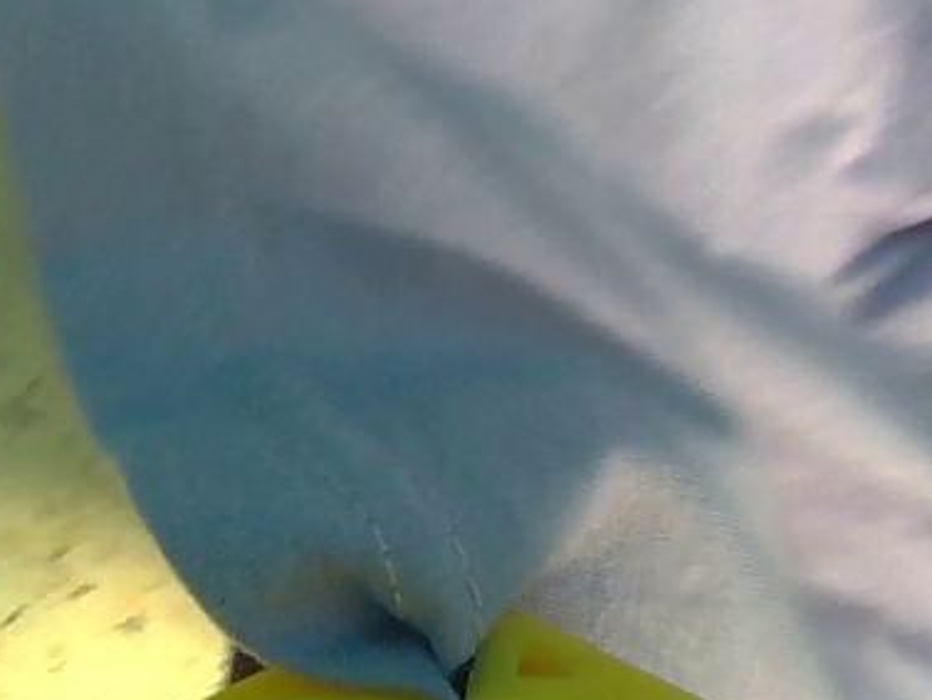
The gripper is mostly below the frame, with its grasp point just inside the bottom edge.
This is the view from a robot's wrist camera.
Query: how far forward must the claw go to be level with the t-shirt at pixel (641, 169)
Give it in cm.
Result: Approximately 7.2 centimeters
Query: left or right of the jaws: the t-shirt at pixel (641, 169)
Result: Right
